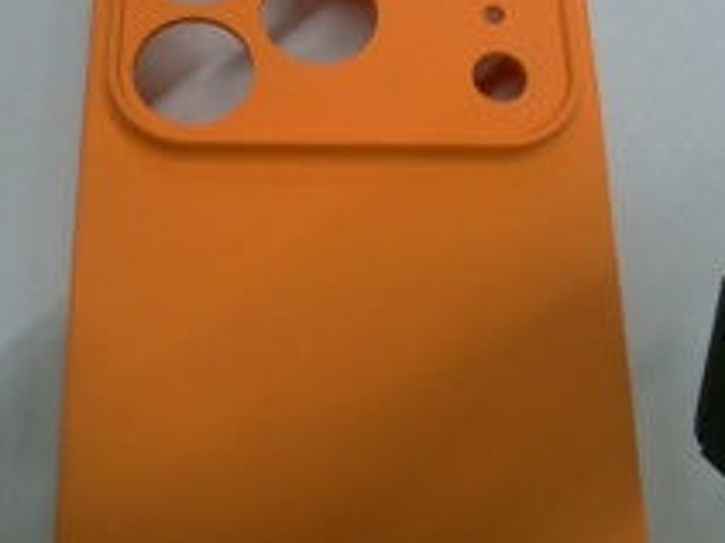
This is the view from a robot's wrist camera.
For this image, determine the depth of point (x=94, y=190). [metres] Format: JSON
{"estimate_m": 0.098}
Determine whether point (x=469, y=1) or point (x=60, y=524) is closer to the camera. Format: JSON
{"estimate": "point (x=60, y=524)"}
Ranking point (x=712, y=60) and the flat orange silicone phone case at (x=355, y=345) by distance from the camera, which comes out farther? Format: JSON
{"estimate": "point (x=712, y=60)"}
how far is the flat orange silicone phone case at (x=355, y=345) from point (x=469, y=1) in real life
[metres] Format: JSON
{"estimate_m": 0.053}
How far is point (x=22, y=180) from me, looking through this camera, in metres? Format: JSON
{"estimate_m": 0.108}
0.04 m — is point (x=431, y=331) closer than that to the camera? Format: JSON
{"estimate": false}
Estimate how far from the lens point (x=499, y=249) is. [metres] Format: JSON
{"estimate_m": 0.105}
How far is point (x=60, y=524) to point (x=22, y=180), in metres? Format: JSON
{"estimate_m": 0.051}
